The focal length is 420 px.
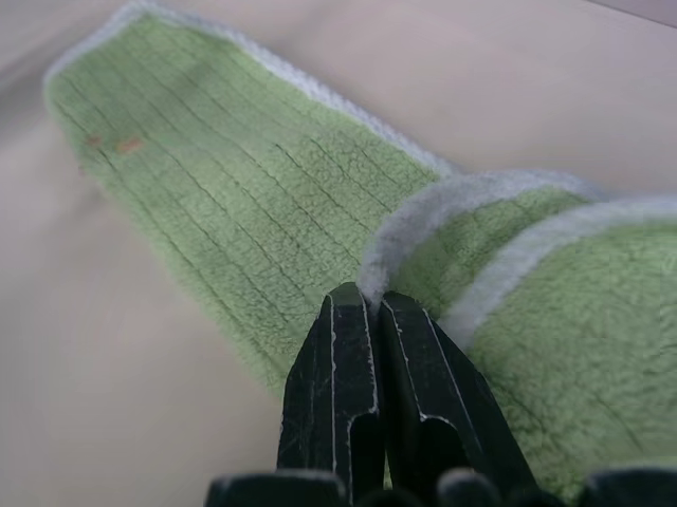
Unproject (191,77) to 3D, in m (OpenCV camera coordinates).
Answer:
(-0.068, -0.085, 0.201)

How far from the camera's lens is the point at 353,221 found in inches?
5.44

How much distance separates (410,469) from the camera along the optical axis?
6.2 cm

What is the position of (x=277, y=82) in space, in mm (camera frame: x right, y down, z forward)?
(-26, -79, 192)

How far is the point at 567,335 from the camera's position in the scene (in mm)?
87

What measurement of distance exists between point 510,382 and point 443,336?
0.079ft

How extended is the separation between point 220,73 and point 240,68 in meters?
0.010

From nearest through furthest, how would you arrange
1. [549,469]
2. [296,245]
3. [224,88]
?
1. [549,469]
2. [296,245]
3. [224,88]

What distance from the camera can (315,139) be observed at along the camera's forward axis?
0.162 m

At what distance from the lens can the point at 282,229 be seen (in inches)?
5.59

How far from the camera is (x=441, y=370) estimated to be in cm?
6.6

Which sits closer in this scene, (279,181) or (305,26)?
(279,181)

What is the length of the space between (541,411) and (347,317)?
0.043m

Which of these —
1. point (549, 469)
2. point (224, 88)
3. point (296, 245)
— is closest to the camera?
point (549, 469)

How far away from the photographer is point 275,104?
0.184 m

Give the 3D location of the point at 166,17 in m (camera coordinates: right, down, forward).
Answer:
(-0.088, -0.125, 0.218)

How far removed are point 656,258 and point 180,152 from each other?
0.543 ft

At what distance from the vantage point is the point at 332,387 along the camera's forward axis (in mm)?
62

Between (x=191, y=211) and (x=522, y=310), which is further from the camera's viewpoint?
(x=191, y=211)

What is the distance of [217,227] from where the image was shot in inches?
5.88

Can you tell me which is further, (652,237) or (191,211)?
(191,211)

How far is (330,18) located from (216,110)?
0.298ft

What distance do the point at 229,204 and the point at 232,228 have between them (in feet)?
0.036
